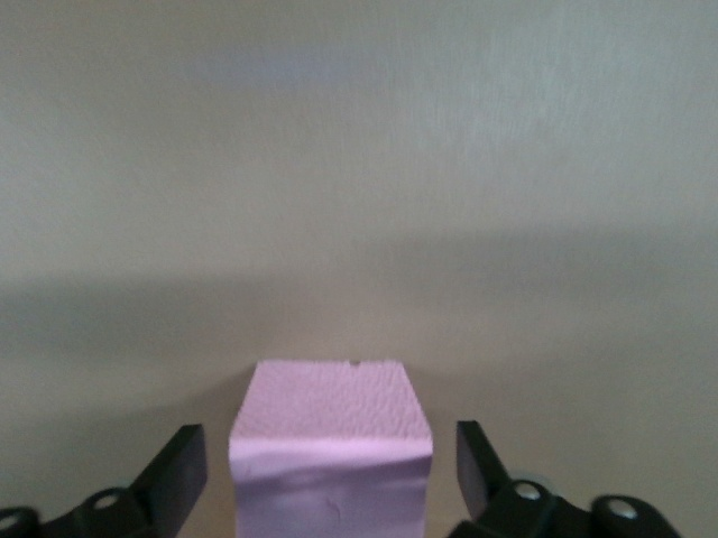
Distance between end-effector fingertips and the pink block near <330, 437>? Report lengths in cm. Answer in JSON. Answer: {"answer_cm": 3.4}
